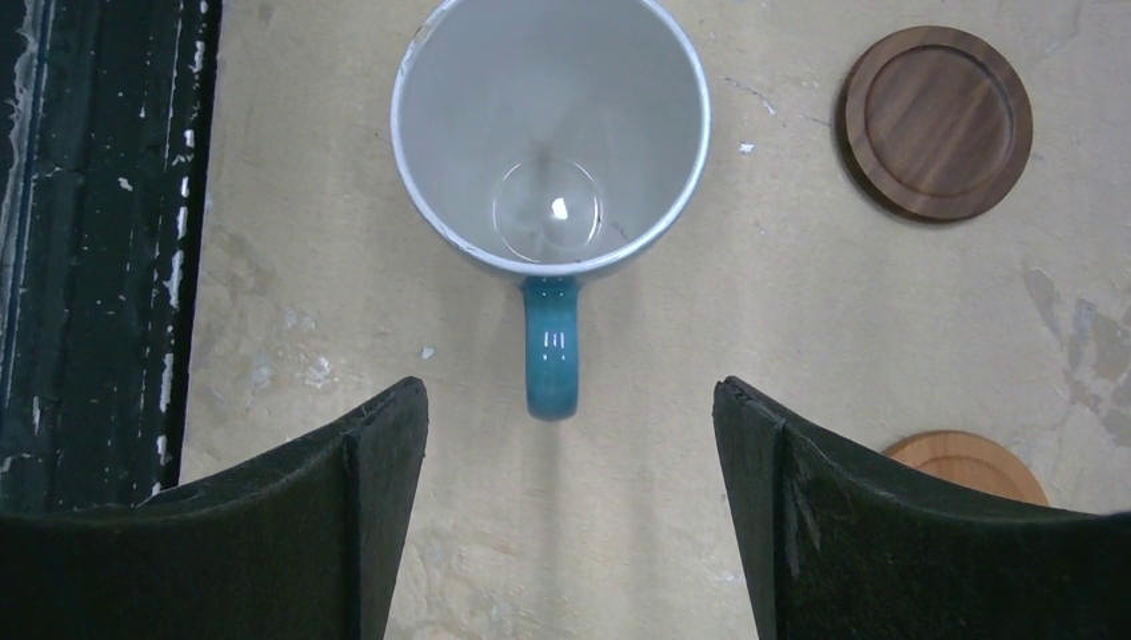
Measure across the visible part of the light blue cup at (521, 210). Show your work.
Physical size ≈ 6.5 cm
Endpoints: (419, 210), (680, 210)
Apparent size = 680 - 419 = 261 px
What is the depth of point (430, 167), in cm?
16.3
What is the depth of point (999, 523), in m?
0.05
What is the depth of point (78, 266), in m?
0.23
